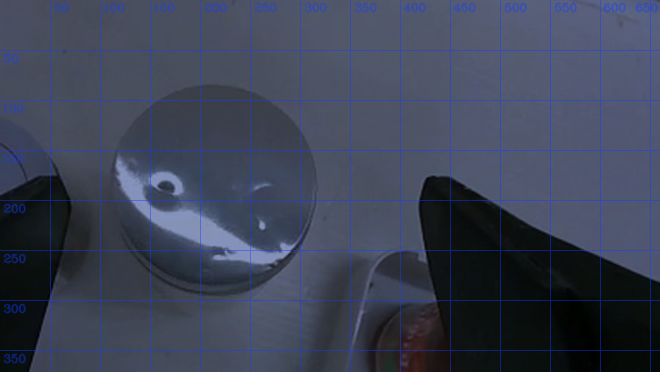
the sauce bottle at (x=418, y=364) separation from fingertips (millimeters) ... 137
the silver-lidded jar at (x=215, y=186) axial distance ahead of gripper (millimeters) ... 21
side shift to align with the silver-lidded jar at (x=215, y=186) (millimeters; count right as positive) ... -8
